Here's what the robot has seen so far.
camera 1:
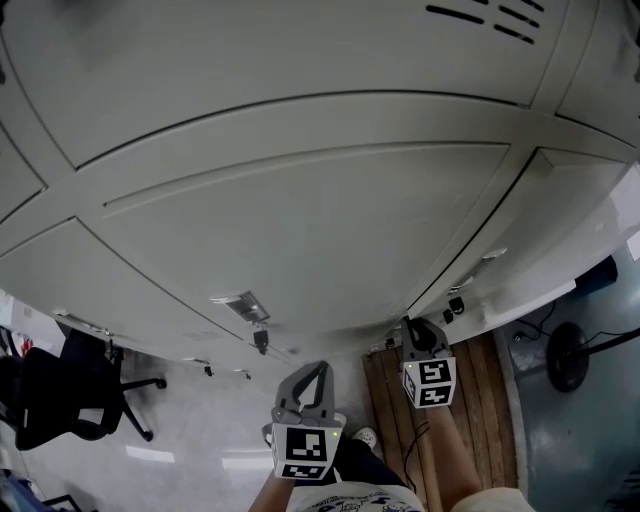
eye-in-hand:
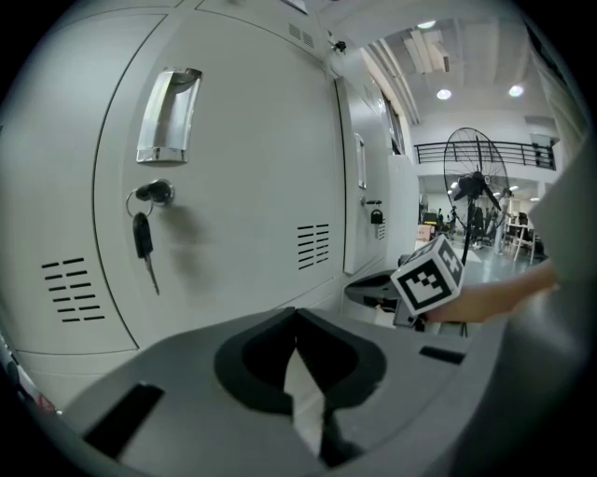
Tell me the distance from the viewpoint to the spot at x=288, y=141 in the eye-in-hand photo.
15.5 centimetres
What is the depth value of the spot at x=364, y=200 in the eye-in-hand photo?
25.9 centimetres
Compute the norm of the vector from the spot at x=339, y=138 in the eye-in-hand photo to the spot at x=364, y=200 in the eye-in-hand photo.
12.8 centimetres
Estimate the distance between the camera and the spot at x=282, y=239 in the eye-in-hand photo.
16.6 centimetres
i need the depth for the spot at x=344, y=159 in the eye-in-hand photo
23.6 centimetres
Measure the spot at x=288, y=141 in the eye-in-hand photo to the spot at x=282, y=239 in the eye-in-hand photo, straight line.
12.5 centimetres
